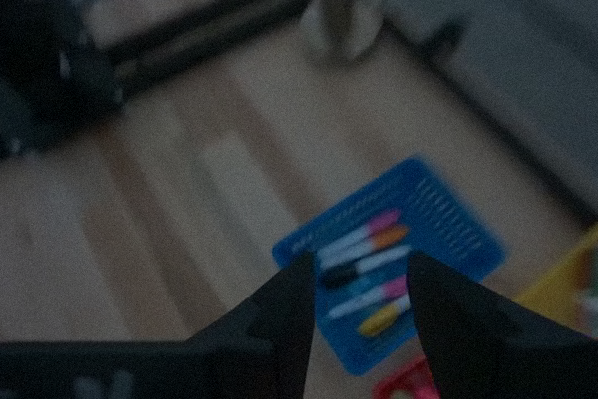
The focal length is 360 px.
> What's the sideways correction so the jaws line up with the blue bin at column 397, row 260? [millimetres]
Right 54 mm.
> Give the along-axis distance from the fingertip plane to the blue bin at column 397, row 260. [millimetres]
192 mm.
